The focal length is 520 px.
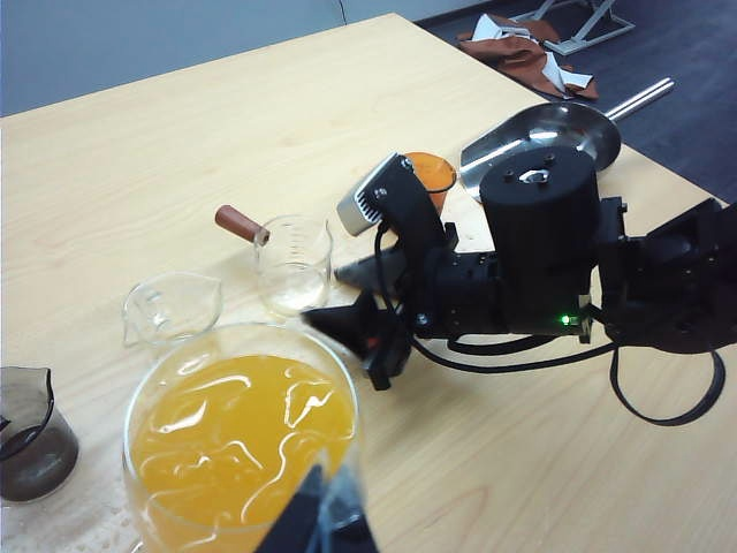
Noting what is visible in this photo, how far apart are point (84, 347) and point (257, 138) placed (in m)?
0.289

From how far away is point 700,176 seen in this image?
6.812ft

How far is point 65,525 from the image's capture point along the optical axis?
30.3 cm

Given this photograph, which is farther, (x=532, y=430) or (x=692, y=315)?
(x=532, y=430)

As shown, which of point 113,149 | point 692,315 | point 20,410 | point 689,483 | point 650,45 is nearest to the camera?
point 692,315

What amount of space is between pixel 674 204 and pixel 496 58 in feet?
7.368

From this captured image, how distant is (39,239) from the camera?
17.42 inches

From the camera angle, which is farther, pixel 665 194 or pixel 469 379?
pixel 665 194

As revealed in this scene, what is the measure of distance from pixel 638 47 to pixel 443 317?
313.1 cm

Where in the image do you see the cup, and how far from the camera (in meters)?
(294, 263), 0.458 meters

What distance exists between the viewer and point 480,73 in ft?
2.391

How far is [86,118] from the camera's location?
22.02 inches

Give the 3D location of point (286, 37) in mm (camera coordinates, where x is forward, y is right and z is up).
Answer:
(2056, -361, 942)

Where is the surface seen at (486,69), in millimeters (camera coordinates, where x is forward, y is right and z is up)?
(739, 152, 293)

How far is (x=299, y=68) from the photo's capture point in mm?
680

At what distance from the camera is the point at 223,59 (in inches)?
26.50

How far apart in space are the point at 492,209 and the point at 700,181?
7.100 ft

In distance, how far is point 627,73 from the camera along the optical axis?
103.39 inches
